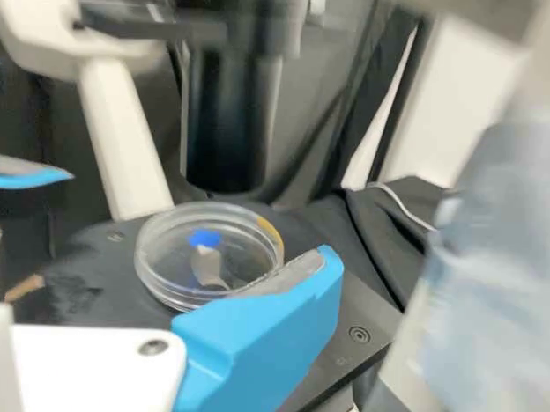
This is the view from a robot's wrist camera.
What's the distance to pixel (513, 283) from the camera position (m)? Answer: ~0.070 meters
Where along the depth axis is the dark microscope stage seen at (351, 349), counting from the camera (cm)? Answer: ~22.0 centimeters
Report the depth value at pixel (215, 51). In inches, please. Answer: ~6.5 inches
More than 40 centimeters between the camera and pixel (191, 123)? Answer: no
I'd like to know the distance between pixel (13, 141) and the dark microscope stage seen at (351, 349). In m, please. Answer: ~0.765 meters
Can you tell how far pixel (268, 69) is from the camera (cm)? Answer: ~17.2 centimeters
